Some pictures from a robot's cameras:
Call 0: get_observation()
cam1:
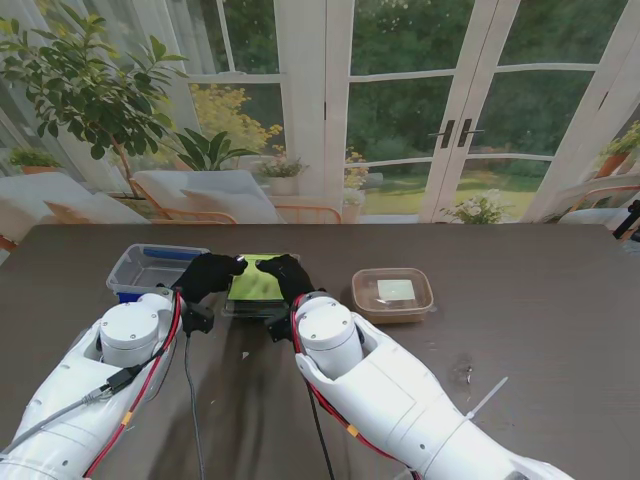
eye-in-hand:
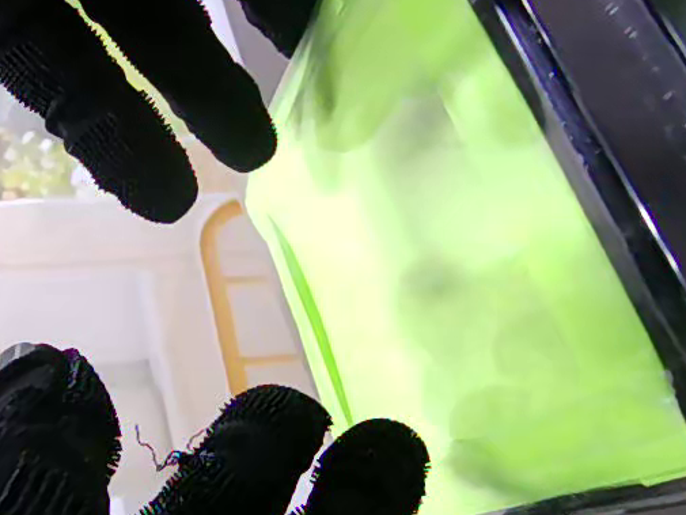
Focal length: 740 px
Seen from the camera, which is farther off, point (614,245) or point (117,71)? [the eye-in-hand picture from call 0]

It's point (117,71).

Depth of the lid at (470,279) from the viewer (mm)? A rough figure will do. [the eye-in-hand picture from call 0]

Roughly 130 millimeters.

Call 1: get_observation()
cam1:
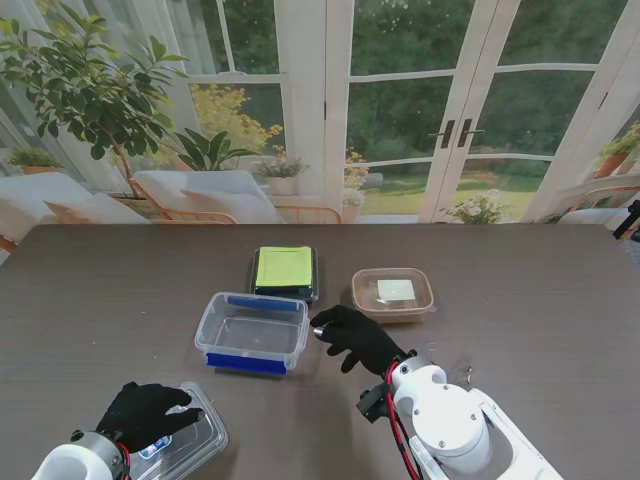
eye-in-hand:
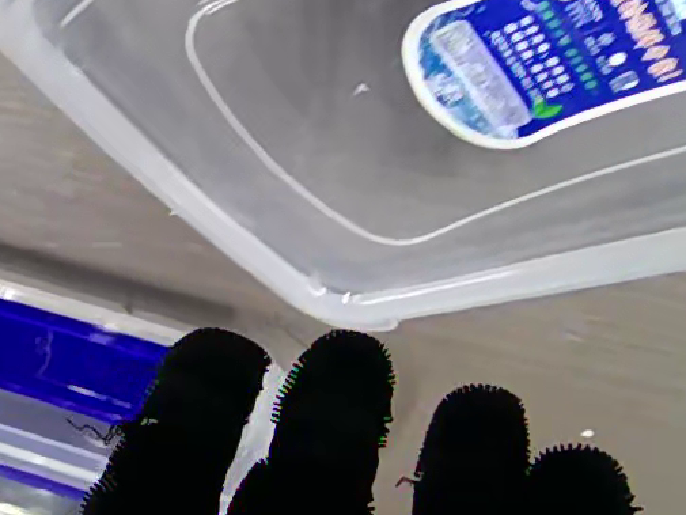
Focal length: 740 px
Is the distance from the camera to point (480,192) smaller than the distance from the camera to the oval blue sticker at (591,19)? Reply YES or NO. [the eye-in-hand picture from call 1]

NO.

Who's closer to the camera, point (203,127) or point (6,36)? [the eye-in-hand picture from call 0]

Point (6,36), it seems.

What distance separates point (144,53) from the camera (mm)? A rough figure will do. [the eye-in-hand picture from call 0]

It's roughly 162 millimeters from the lens.

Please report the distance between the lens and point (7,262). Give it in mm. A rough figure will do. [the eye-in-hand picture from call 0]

Around 377 millimeters.

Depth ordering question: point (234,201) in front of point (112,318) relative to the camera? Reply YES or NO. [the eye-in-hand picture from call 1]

YES.

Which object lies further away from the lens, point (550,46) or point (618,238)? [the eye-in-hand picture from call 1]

It would be point (618,238).

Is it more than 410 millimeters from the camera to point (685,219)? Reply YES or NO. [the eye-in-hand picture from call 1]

NO.

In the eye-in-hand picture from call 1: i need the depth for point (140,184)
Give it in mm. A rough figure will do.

About 214 millimeters from the camera.

